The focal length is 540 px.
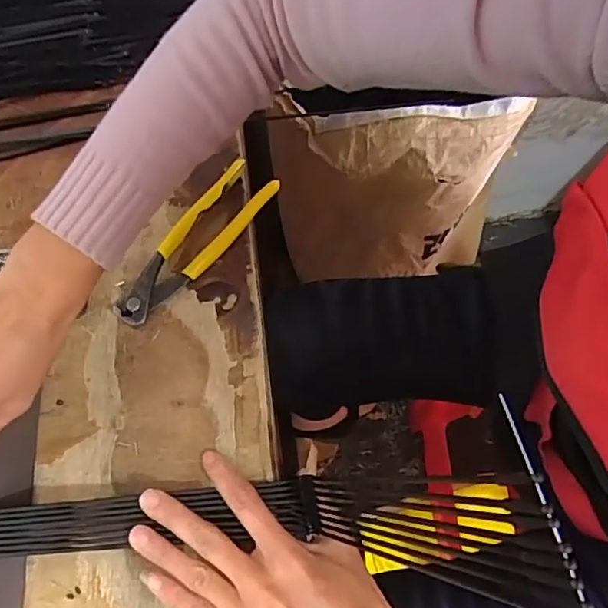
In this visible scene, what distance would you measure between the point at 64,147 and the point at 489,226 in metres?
0.977

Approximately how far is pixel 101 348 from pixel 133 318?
3.5 centimetres

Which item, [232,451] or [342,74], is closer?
[342,74]

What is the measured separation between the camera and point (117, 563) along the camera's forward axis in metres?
0.352

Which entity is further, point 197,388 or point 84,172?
point 197,388

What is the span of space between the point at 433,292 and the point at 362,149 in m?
0.252

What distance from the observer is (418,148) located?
0.655 meters

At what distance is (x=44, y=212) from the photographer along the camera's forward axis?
0.321 metres

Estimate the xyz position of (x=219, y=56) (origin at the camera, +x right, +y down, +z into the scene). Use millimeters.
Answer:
(-53, -154, 335)

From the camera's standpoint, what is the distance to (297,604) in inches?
12.26

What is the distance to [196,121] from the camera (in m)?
0.339

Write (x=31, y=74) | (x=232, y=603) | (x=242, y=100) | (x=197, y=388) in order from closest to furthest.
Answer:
(x=232, y=603), (x=242, y=100), (x=197, y=388), (x=31, y=74)

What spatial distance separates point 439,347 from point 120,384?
27.8 centimetres

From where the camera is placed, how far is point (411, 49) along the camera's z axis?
29.8cm

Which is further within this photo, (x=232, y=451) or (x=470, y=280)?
(x=470, y=280)

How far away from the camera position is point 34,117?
495mm

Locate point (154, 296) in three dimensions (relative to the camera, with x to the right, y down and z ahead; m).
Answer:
(-0.119, -0.006, 0.422)

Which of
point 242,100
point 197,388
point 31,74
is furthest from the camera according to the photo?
point 31,74

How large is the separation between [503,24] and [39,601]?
1.409 ft

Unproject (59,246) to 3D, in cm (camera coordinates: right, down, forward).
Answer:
(-14.7, -3.4, 31.5)

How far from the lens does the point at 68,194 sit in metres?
0.320

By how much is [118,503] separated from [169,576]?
0.198ft

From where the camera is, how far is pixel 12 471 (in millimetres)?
370
